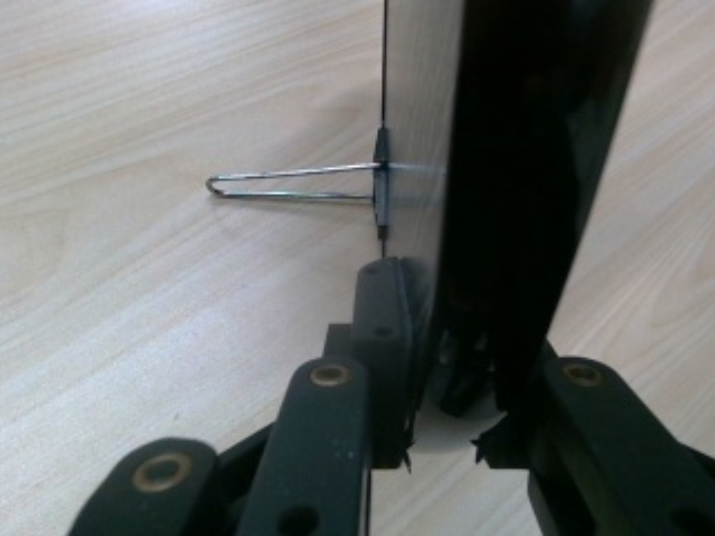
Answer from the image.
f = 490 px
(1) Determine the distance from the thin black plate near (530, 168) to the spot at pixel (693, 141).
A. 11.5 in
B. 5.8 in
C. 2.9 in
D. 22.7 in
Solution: A.
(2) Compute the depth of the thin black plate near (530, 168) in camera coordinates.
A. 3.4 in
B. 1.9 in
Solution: B.
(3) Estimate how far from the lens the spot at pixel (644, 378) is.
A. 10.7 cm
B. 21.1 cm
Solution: B.
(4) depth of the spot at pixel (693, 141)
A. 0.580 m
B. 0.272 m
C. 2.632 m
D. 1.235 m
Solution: B.
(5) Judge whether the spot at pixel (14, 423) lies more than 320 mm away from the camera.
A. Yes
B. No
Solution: B.
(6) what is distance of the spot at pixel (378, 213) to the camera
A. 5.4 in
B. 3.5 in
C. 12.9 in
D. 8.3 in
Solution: D.
